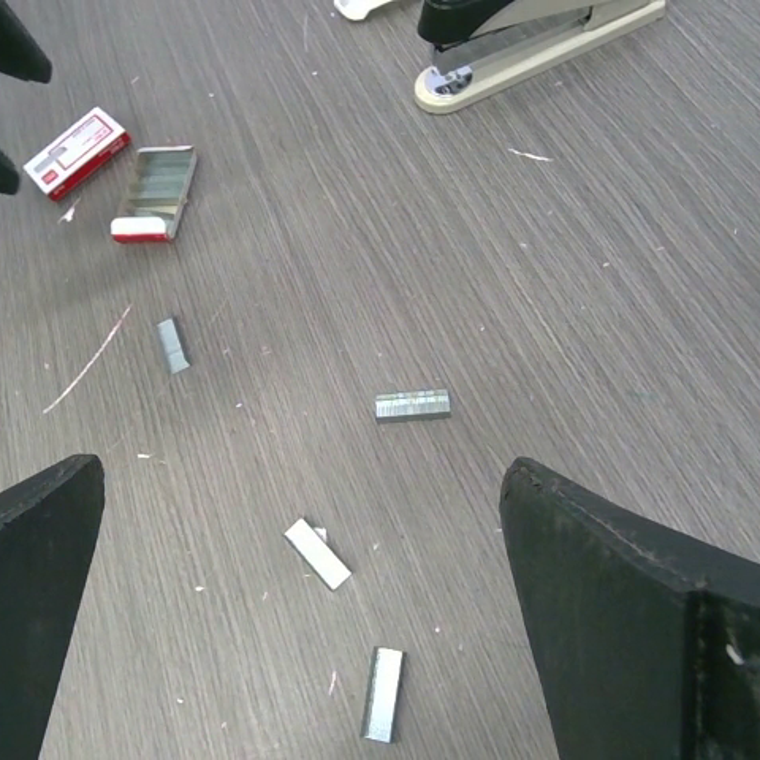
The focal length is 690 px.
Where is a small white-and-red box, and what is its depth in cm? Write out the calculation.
Position in the image: (97, 135)
Edge pixels: (38, 186), (116, 122)
Size in the image = sqrt((116 - 38)**2 + (186 - 122)**2) = 101 px
Real size ~ 6.8 cm
Depth = focal length * real size / size in the image = 690 * 6.8 / 101 = 46.5 cm
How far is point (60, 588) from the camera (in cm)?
12.5
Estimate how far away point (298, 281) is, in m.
0.39
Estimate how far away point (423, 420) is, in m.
0.33
